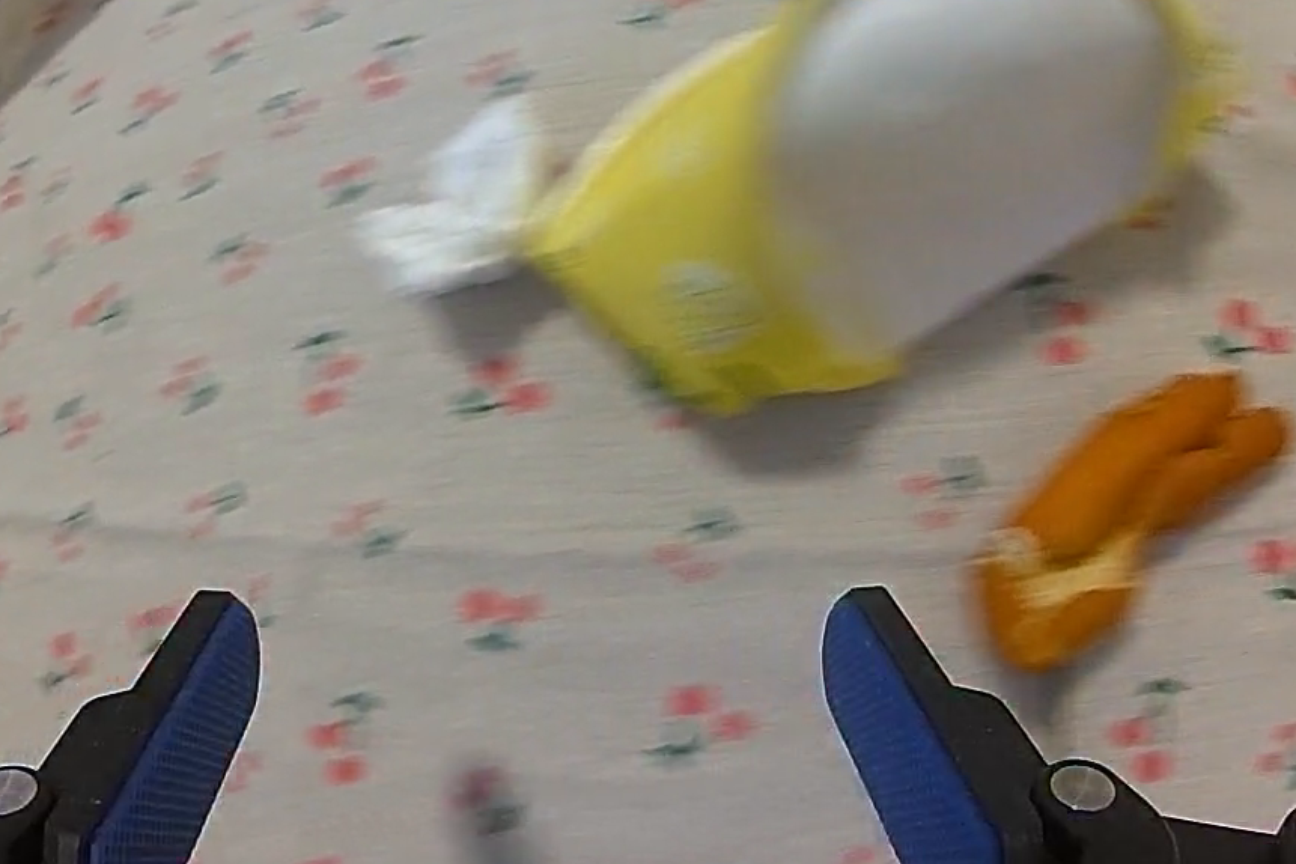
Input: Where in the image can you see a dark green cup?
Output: This photo doesn't show any dark green cup.
